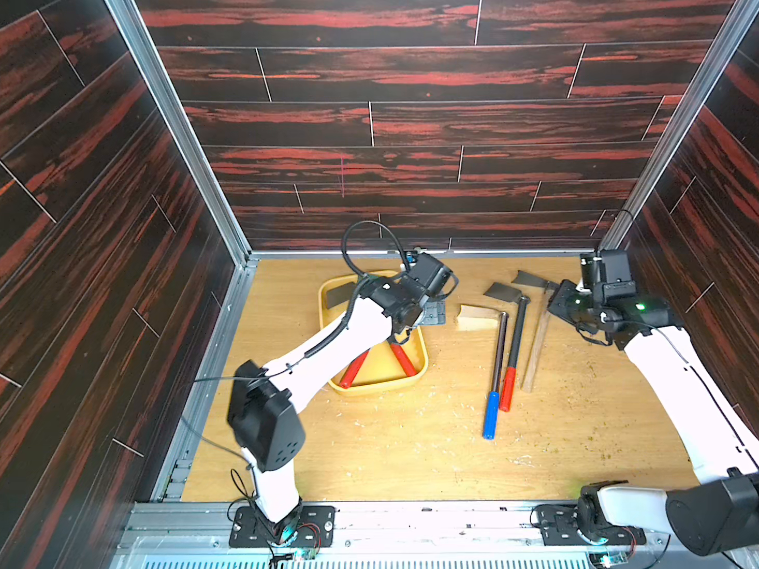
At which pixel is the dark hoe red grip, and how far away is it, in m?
(506, 291), 1.102 m
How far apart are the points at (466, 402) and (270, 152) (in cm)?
80.0
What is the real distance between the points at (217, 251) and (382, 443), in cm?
72.9
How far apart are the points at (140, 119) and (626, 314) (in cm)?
98.1
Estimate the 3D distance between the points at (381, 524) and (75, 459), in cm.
55.4
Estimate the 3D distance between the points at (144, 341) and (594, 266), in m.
0.888
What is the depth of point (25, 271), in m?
0.555
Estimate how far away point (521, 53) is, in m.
0.787
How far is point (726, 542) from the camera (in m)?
0.404
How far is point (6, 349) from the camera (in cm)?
53.0
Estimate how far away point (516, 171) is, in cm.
101.2
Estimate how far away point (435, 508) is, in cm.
78.5
